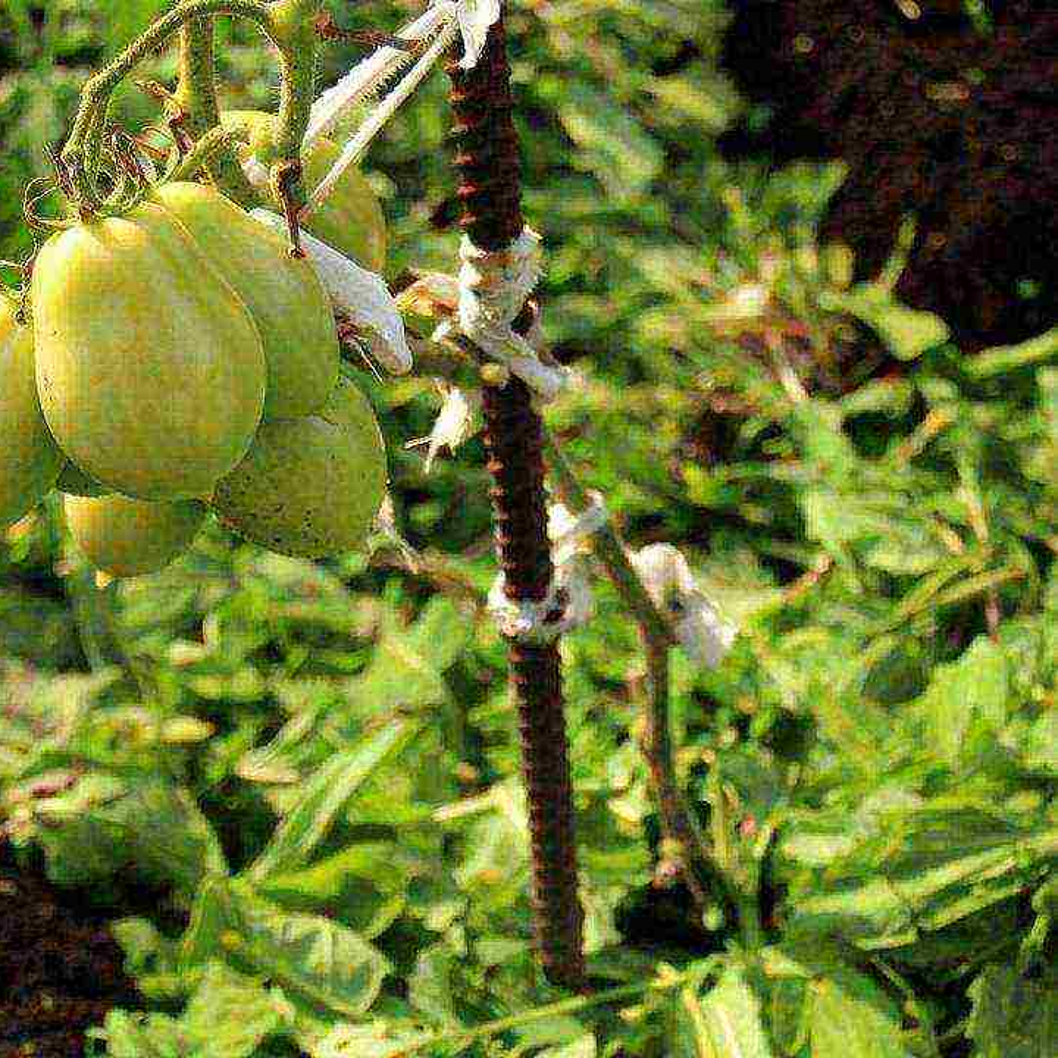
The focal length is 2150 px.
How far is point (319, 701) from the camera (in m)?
1.071
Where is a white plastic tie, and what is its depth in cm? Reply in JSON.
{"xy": [379, 118], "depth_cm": 57.6}
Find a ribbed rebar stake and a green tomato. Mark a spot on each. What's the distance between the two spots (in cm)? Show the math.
Ribbed rebar stake: at (520, 519), depth ~ 73.1 cm
Green tomato: at (144, 356), depth ~ 51.9 cm
Offset across the image ~ 10.7 cm
Depth offset = 73.1 - 51.9 = 21.2 cm
Straight-line distance = sqrt(offset across the image**2 + depth offset**2) = sqrt(10.7**2 + 21.2**2) = 23.7 cm
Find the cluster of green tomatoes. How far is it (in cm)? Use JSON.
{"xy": [156, 391], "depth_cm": 51.8}
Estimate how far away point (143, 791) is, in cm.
103.2
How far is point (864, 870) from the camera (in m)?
0.881
